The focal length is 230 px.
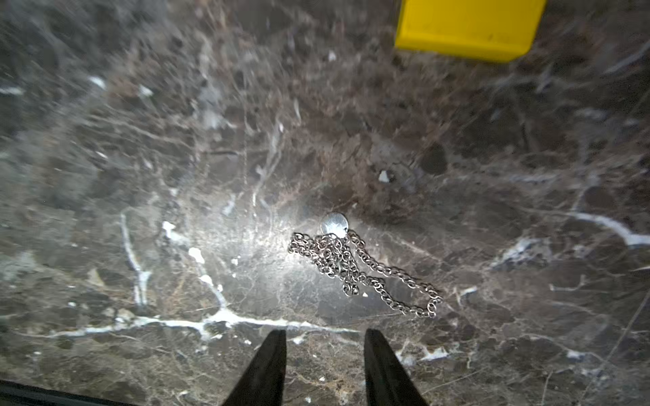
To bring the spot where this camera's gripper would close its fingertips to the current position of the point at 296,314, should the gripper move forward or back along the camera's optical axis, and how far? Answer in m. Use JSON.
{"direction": "forward", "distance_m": 0.073}

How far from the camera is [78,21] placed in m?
0.125

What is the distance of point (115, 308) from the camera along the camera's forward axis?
178 millimetres

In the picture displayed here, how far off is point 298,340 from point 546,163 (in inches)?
7.63

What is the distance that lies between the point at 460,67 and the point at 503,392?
8.68 inches

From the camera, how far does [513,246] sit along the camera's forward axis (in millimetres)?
143

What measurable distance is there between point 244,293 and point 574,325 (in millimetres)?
231

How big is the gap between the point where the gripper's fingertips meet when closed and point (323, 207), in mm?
71

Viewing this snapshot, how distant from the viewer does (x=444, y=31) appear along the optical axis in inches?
4.10

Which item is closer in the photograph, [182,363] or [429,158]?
[429,158]

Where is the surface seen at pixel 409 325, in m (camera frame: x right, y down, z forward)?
(0.063, 0.079, 0.165)

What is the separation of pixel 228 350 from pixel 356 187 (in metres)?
0.158

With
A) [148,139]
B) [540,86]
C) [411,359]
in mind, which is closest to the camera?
[540,86]

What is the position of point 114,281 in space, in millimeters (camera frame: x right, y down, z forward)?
(-157, 51, 171)

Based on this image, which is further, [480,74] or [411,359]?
[411,359]

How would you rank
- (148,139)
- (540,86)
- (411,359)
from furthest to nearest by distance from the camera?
(411,359) → (148,139) → (540,86)

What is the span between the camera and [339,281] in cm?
15.9

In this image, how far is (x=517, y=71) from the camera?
118mm

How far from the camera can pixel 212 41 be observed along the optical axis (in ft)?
0.405

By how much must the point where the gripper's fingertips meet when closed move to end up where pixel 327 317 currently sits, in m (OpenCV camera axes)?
(0.003, 0.024, 0.073)

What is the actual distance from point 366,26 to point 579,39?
10.5 cm

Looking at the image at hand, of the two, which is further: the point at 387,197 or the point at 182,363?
the point at 182,363

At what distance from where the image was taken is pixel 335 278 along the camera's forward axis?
0.158 m

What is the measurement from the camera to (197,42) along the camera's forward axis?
4.88 inches

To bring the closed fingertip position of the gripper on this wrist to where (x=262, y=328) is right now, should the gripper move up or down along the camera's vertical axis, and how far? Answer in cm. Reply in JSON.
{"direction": "down", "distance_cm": 3.5}

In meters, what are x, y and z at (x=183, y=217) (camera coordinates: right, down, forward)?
(-0.093, 0.005, 0.153)

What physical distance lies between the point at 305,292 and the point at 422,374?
0.110 m
